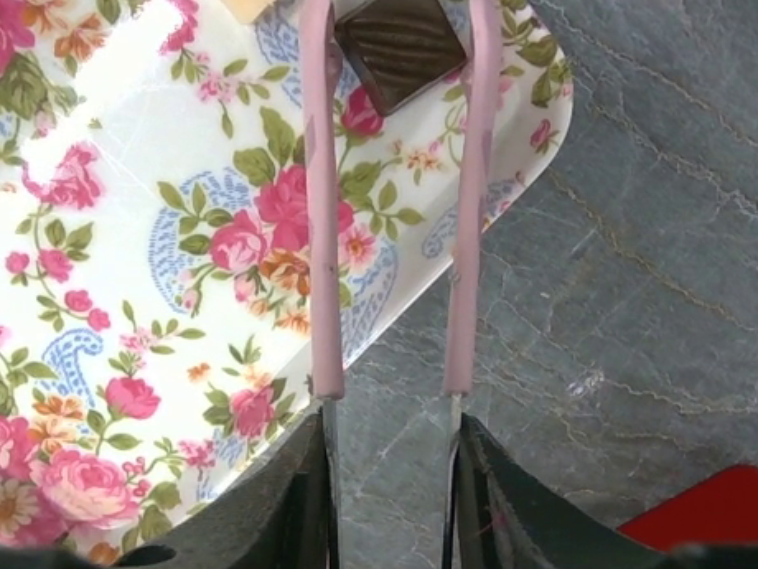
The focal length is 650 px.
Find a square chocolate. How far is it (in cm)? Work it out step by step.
Position in the image: (399, 43)
Edges: (356, 70), (444, 12)
Size in the image = sqrt((444 - 356)^2 + (70 - 12)^2) = 105 px
Actual size ≈ 2.5 cm
Distance = focal length * actual size / size in the image = 650 * 2.5 / 105 = 15.5 cm
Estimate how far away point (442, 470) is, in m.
0.22
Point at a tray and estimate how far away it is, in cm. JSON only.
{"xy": [96, 286], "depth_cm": 18.3}
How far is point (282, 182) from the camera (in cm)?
17.8
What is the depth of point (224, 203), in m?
0.18
